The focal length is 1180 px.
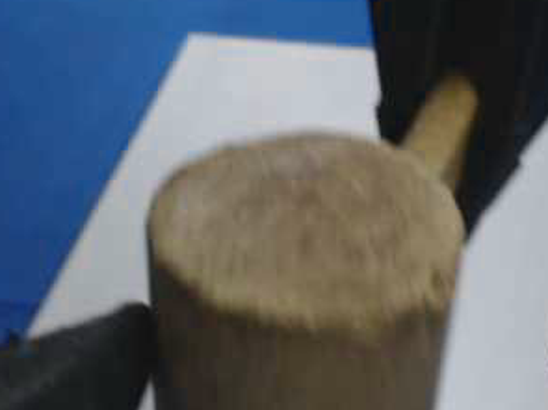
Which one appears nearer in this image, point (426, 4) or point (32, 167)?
point (426, 4)

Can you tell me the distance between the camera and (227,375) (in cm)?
14.5

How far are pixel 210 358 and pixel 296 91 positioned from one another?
43.4 cm

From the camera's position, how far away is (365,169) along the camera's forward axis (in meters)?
0.161

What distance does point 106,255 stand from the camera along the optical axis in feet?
1.569

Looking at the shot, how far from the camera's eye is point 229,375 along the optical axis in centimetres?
14.4

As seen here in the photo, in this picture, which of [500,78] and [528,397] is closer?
[500,78]

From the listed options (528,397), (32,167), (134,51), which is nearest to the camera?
(528,397)

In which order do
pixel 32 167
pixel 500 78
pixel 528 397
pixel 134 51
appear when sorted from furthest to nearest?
pixel 134 51 → pixel 32 167 → pixel 528 397 → pixel 500 78

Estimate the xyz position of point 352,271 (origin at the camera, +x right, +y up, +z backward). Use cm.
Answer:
(0.9, -0.8, -14.3)

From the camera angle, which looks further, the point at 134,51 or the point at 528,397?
the point at 134,51

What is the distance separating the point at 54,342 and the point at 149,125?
1.369 feet

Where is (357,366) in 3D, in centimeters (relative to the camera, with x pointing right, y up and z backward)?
(1.0, -1.9, -14.1)

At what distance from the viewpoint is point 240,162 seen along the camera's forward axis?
162mm

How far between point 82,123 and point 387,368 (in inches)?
17.11

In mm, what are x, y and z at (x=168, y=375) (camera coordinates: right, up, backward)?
(-14, -22, -155)

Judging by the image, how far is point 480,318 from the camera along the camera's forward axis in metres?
0.439

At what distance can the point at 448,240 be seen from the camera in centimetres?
14.9

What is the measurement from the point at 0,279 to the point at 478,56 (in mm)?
281

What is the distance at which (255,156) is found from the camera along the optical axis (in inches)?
6.44

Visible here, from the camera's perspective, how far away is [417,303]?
141 mm

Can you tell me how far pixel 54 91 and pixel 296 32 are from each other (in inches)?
5.05
